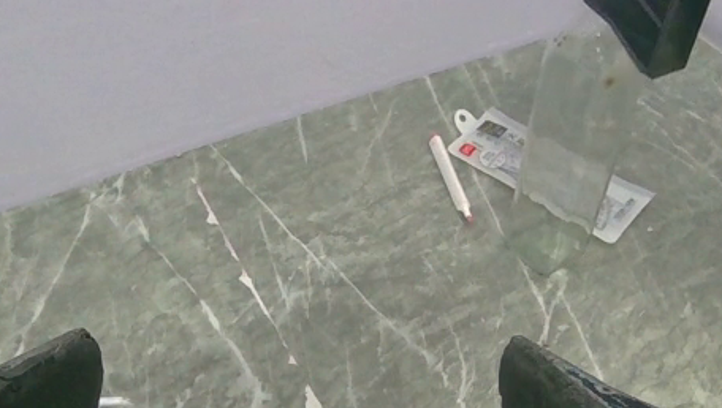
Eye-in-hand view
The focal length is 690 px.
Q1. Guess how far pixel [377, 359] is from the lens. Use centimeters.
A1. 50.1 centimeters

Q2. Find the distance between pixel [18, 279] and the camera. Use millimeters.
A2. 532 millimeters

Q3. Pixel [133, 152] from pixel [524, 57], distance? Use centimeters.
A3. 43.0 centimeters

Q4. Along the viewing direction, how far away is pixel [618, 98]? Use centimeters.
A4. 44.3 centimeters

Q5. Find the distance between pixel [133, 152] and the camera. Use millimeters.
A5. 618 millimeters

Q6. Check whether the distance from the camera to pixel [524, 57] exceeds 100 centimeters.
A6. no

